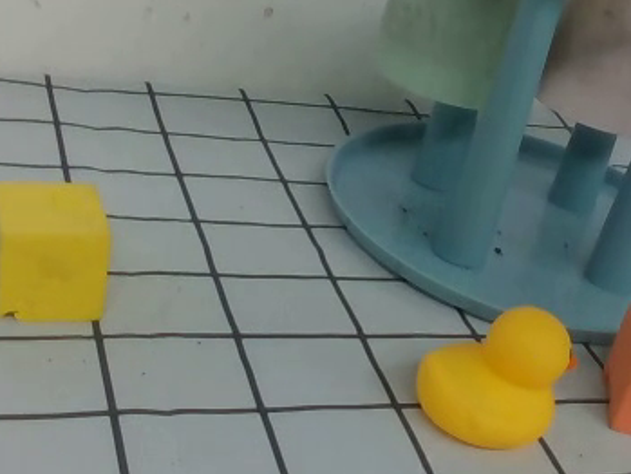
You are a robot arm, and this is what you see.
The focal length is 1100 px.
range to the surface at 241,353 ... 381 mm
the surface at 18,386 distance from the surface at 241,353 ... 75 mm
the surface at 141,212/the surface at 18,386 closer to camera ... the surface at 18,386
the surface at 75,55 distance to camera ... 540 mm
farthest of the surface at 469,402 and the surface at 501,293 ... the surface at 501,293
